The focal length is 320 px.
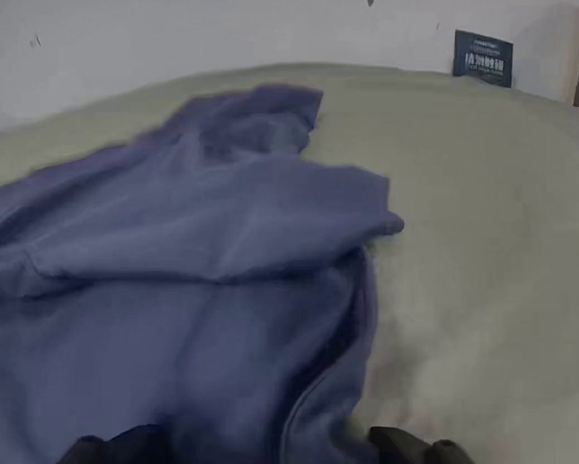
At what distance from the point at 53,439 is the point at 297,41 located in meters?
0.867

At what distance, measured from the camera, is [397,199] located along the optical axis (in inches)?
8.23

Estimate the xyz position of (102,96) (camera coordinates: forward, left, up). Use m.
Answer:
(0.809, 0.549, 0.434)

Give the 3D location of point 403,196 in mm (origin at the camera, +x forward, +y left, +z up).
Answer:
(211, -78, 26)

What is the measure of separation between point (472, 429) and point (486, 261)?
9.9 centimetres

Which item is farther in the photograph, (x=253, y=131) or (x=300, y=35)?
(x=300, y=35)

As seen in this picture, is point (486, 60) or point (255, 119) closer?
point (255, 119)

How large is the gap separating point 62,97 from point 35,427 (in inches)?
41.26

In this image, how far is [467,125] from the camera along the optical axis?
1.086 feet

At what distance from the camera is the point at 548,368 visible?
10.7 centimetres

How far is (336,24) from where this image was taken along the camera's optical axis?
2.268 feet

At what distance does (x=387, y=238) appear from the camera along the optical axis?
0.223 m

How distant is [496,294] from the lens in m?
0.142

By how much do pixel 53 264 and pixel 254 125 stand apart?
0.701 ft

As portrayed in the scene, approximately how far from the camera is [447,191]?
0.216m

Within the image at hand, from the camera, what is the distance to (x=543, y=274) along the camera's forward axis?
15.0 cm

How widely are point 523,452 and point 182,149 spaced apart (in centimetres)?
37.3

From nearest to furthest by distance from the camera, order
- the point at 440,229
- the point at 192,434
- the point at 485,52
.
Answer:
the point at 192,434, the point at 440,229, the point at 485,52

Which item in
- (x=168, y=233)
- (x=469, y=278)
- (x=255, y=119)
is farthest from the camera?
(x=255, y=119)

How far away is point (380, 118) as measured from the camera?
34.0 cm

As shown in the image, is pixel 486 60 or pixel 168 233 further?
pixel 486 60

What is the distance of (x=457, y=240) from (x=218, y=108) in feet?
0.802

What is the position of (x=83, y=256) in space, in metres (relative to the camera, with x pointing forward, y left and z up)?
(0.210, 0.158, -0.013)
